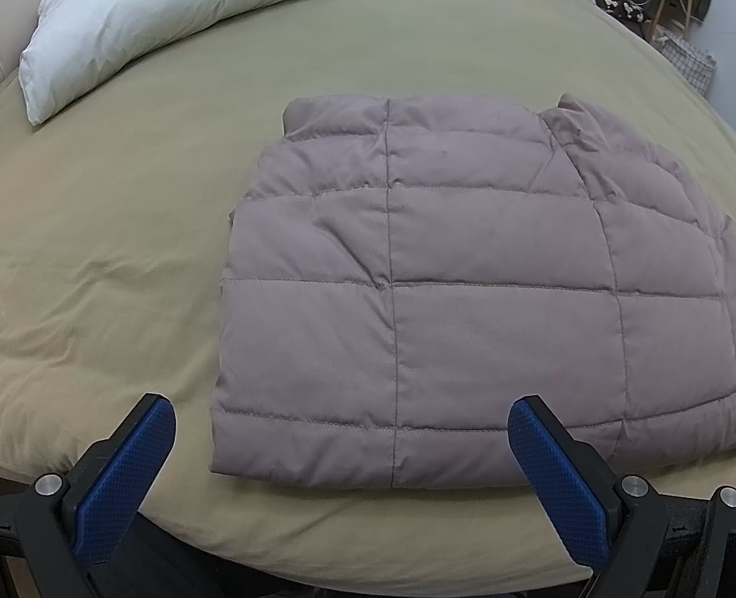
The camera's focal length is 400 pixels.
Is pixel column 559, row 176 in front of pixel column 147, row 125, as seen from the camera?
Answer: Yes.
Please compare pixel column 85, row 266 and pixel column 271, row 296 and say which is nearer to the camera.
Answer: Pixel column 271, row 296.
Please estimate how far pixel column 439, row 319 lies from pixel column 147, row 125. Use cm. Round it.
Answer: 67 cm.
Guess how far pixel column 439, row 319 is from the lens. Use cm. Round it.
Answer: 26 cm.
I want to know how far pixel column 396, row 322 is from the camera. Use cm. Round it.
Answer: 26 cm.
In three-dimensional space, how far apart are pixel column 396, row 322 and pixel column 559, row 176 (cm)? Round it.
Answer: 19 cm.
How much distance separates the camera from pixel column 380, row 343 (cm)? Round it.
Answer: 25 cm.
